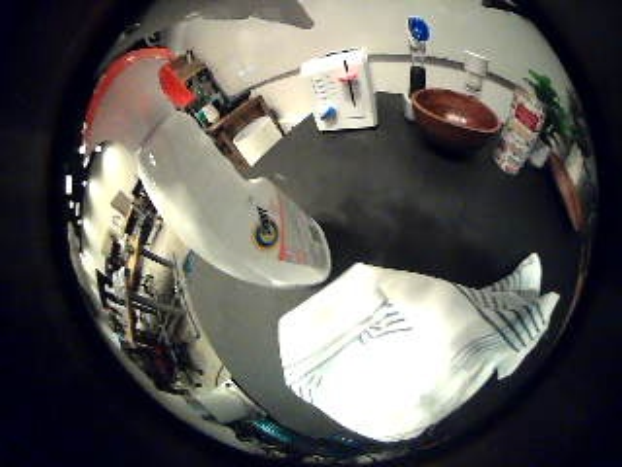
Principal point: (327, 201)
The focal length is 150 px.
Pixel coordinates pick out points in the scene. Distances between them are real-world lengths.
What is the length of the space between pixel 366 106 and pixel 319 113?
0.387 feet

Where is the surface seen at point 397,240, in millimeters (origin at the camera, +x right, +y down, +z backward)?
(92, 60, -190)

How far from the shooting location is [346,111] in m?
0.318

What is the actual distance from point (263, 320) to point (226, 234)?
205 mm

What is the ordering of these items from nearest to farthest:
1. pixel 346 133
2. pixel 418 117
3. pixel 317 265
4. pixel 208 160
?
pixel 208 160, pixel 317 265, pixel 418 117, pixel 346 133

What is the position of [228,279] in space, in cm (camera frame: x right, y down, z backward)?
(-19.8, 15.6, -21.9)

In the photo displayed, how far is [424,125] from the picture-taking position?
0.697ft

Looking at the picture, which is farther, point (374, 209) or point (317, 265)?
point (374, 209)

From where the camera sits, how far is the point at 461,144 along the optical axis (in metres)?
0.179

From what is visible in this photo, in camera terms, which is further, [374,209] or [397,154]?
[397,154]

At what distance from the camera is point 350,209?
23.8 centimetres

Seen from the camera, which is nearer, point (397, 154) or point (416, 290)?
point (416, 290)

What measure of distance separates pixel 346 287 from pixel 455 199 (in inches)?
8.47

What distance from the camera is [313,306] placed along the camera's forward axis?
159mm

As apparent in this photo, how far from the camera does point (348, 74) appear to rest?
24.2cm

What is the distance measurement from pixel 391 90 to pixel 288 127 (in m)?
0.853

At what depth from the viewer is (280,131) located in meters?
1.151

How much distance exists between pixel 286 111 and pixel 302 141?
79.7 cm

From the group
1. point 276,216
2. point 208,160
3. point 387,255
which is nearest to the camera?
point 208,160

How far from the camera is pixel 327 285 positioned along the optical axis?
7.15 inches

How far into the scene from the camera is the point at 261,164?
0.391m

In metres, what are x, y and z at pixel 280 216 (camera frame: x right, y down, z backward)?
(-0.043, 0.016, -0.119)

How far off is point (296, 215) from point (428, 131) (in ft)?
0.839
